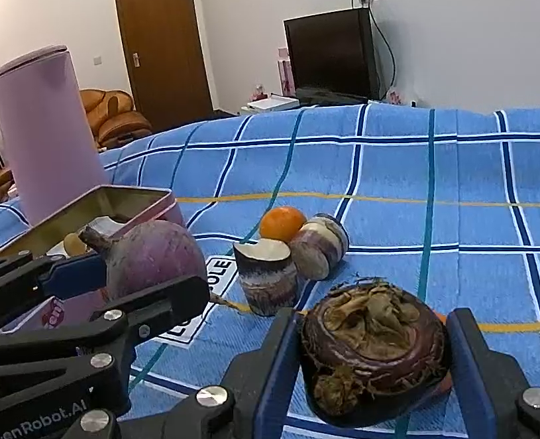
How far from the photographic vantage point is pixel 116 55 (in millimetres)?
3962

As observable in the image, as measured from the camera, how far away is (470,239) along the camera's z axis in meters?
0.278

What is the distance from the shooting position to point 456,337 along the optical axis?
0.309 ft

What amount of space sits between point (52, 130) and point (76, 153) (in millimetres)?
48

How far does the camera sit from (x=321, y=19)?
6.258 ft

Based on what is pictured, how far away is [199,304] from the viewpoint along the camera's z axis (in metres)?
0.171

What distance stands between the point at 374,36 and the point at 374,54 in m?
0.114

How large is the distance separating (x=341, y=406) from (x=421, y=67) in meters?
1.770

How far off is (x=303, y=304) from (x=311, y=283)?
0.021m

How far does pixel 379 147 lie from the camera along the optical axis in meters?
0.404

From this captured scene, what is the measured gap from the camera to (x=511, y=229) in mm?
274

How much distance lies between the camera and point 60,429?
0.312ft

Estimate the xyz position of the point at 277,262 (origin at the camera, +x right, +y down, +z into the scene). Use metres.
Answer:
(0.004, 0.027, 0.256)

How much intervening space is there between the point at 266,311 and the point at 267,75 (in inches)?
119.36

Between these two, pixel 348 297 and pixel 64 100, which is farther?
pixel 64 100

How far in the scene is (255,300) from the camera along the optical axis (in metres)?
0.260

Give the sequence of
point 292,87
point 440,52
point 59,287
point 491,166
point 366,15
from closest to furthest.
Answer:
point 59,287 → point 491,166 → point 440,52 → point 366,15 → point 292,87

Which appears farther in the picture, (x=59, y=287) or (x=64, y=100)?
(x=64, y=100)

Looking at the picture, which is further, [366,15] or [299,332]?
[366,15]

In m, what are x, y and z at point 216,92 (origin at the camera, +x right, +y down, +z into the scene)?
(-0.638, -1.397, 4.403)

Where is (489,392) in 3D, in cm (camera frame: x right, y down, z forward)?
(4.3, 3.6, 6.9)

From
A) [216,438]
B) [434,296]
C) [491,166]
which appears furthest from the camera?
[491,166]

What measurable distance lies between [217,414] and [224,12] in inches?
155.13
